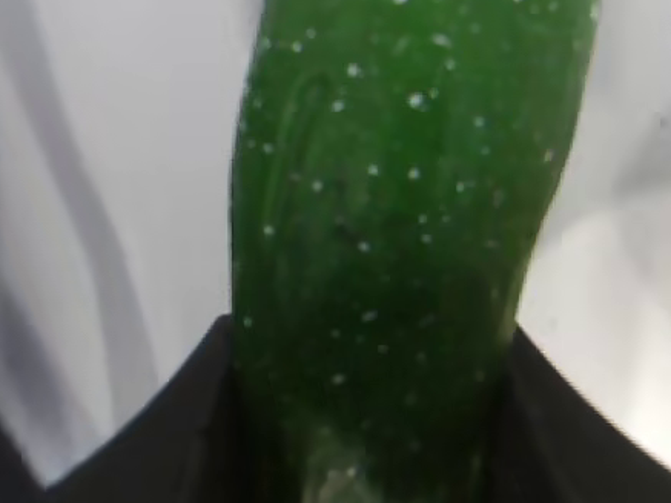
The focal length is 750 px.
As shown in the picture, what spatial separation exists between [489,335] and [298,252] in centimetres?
2.4

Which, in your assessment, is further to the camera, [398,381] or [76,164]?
[76,164]

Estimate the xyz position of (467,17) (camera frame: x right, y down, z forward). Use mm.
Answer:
(13, -22, 71)

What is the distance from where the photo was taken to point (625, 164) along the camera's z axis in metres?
0.119

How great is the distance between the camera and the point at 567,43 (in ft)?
0.244

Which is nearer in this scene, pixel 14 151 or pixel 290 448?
pixel 290 448

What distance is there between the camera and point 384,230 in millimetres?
76

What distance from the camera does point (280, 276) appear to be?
83 mm

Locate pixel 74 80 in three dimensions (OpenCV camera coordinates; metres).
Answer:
(-0.052, -0.034, 0.152)

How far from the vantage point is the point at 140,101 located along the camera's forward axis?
5.82 inches

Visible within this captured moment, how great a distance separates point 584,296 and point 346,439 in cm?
6.2

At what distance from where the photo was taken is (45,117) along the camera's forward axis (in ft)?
0.515

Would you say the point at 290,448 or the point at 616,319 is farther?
the point at 616,319

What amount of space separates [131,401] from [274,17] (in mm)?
123

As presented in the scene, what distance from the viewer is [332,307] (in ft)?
0.265

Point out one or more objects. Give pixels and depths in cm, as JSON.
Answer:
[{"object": "cucumber", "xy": [412, 97], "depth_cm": 7.3}]

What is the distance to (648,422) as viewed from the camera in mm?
136
